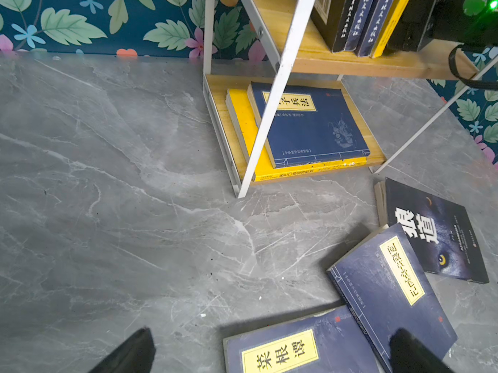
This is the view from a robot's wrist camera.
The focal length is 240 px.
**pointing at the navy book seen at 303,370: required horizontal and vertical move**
right by 0.031 meters / down by 0.190 meters

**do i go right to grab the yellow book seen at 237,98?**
nope

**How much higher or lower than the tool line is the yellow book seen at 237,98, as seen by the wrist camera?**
up by 0.055 meters

